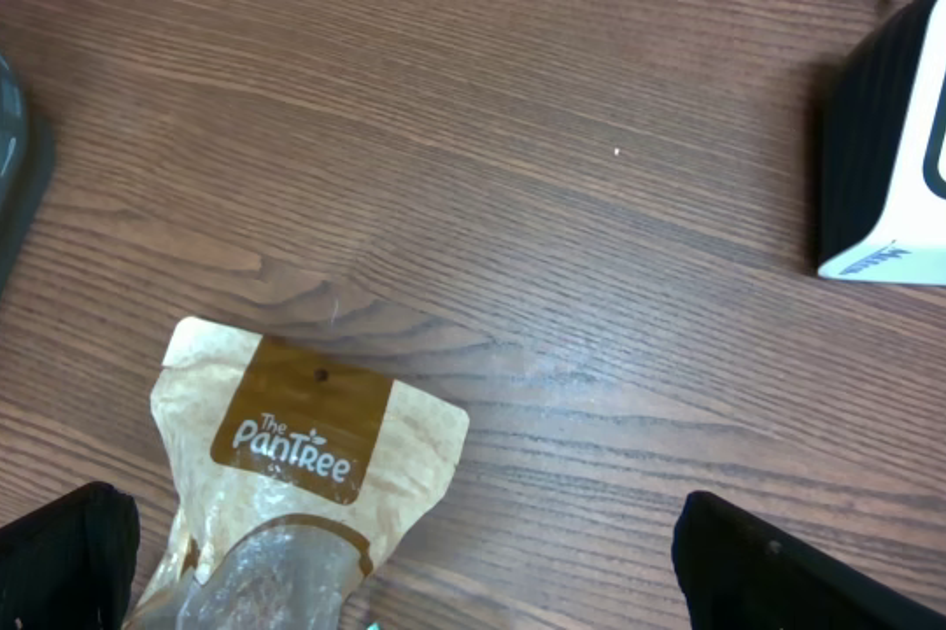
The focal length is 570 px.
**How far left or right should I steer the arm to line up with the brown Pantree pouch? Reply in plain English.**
Best guess: 4 centimeters left.

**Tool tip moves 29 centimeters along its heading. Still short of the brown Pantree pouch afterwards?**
no

